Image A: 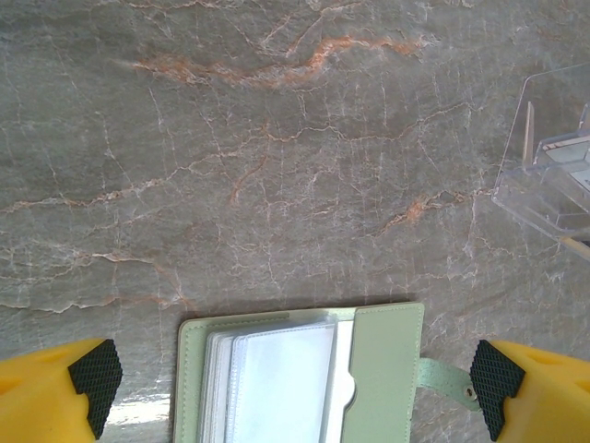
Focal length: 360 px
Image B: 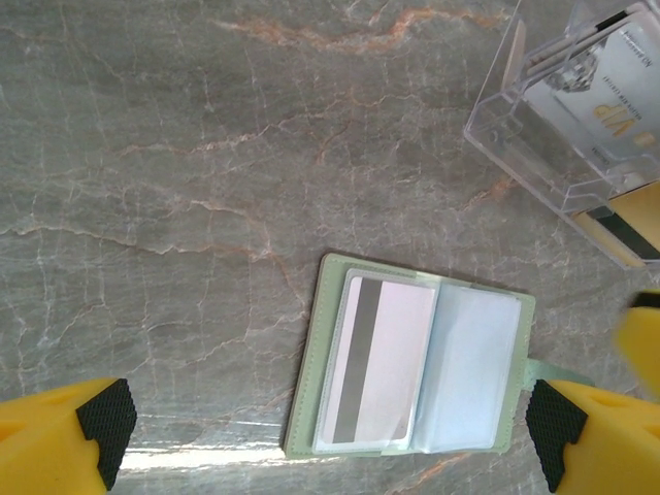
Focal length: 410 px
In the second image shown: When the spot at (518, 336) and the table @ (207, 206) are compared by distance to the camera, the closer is the table @ (207, 206).
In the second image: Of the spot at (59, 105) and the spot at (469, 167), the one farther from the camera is the spot at (469, 167).
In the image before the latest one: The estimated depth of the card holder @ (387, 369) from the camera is 23 centimetres.
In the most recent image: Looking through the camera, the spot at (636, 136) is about 23 centimetres away.
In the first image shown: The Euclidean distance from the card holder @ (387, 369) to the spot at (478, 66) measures 22 centimetres.
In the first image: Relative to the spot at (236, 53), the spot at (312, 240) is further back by 3 centimetres.
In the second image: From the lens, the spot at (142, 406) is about 17 centimetres away.
